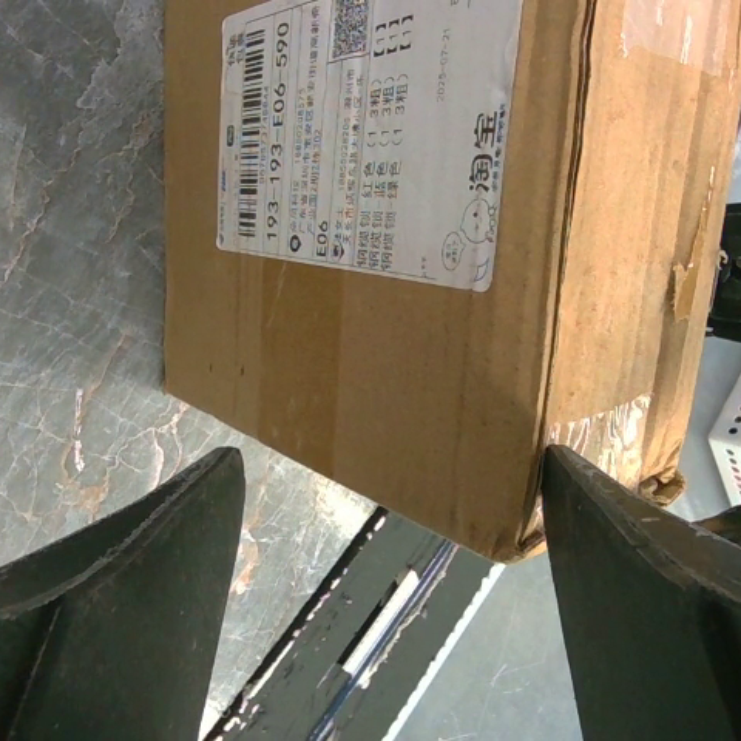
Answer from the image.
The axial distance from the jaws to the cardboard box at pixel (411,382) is 1.7cm.
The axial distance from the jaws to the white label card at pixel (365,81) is 7.4cm.
